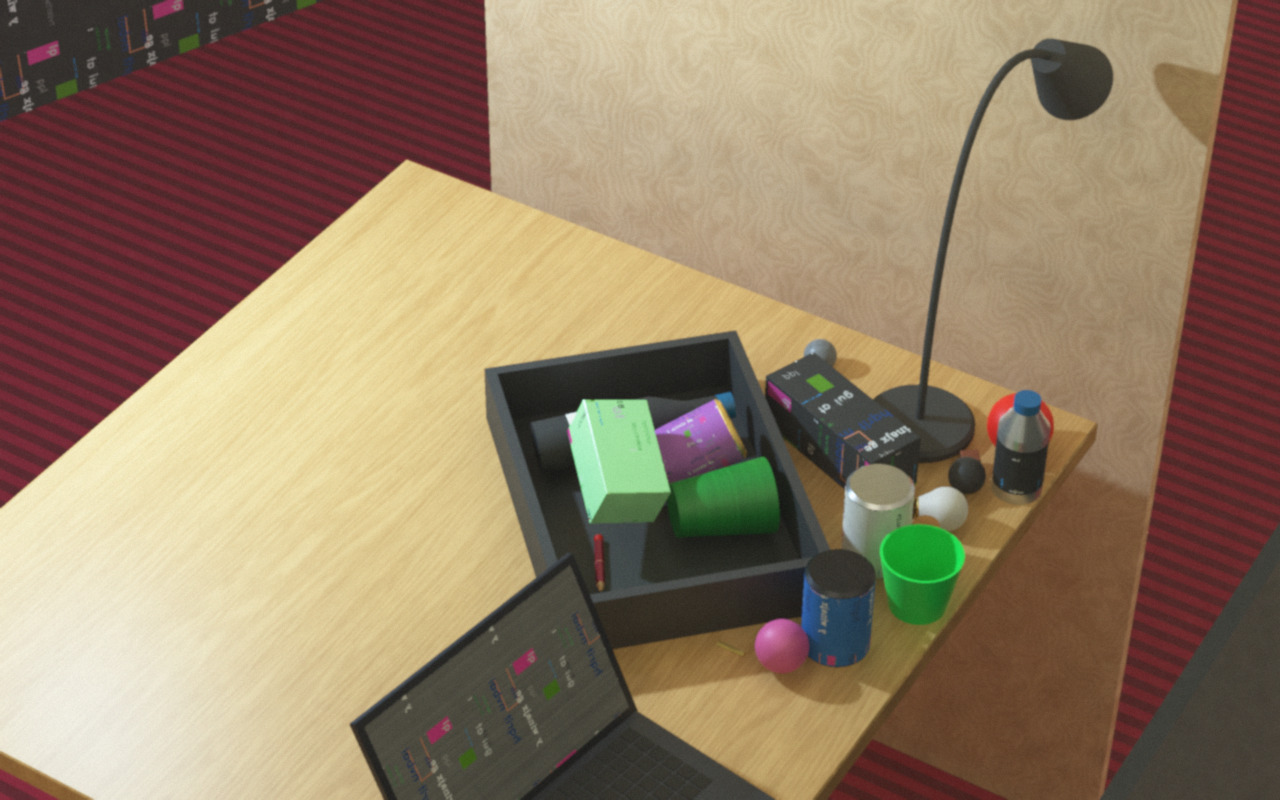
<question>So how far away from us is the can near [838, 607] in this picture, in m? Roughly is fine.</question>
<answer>2.9 m</answer>
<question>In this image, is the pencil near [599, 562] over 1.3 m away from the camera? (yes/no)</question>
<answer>yes</answer>
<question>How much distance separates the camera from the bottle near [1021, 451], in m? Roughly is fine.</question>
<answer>3.1 m</answer>
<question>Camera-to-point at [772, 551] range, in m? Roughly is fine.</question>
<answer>3.1 m</answer>
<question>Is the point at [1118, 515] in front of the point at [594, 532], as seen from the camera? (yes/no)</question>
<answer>no</answer>
